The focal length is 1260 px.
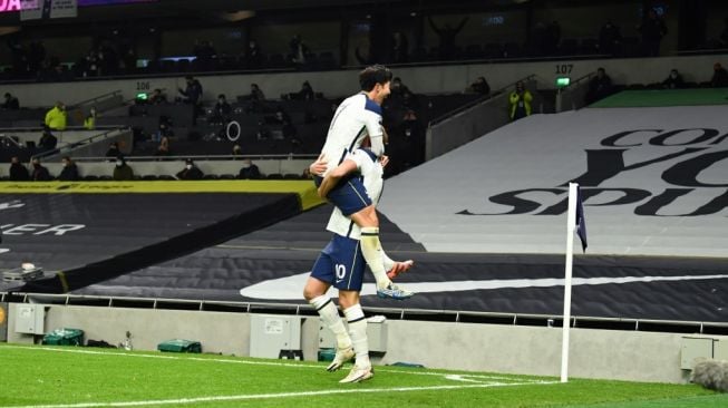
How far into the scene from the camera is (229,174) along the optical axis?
29.1 m

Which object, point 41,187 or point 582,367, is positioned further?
point 41,187

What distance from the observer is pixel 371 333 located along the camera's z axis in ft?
47.8

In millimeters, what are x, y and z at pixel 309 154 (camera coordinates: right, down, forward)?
(-1235, -1122, 28594)

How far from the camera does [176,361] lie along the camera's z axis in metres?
10.2

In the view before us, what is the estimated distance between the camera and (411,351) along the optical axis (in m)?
15.2

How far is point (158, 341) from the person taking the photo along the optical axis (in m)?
16.8

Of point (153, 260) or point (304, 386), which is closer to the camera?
point (304, 386)

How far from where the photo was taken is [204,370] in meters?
9.24

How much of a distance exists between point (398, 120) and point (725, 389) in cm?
1997

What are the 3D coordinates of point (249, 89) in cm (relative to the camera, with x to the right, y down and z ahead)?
(-334, -332, 3675)

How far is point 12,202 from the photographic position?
2702 cm

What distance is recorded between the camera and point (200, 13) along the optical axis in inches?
1569

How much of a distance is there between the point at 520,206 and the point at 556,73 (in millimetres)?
10058

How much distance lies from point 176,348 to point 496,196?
9908 millimetres

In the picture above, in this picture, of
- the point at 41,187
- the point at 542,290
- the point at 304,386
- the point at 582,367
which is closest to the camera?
the point at 304,386

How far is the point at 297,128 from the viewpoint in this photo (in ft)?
101

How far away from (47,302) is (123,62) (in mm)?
24369

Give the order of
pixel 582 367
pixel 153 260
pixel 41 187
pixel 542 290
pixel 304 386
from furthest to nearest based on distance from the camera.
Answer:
pixel 41 187
pixel 153 260
pixel 542 290
pixel 582 367
pixel 304 386

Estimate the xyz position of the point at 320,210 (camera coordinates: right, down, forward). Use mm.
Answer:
(-836, 118, 24328)

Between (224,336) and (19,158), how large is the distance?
1788cm

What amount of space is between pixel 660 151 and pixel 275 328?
12177 mm

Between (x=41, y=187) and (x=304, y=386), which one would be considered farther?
(x=41, y=187)
